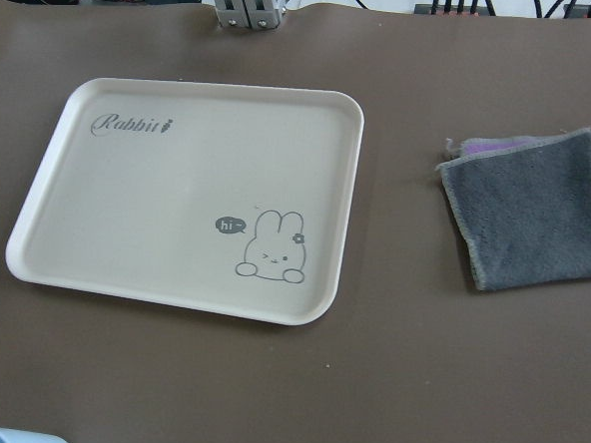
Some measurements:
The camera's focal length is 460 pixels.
farther item, the spot at (325, 178) vs the spot at (208, 409) = The spot at (325, 178).
farther item, the spot at (230, 399) vs the spot at (426, 56) = The spot at (426, 56).
farther item, the spot at (320, 102) vs the spot at (329, 339) = The spot at (320, 102).
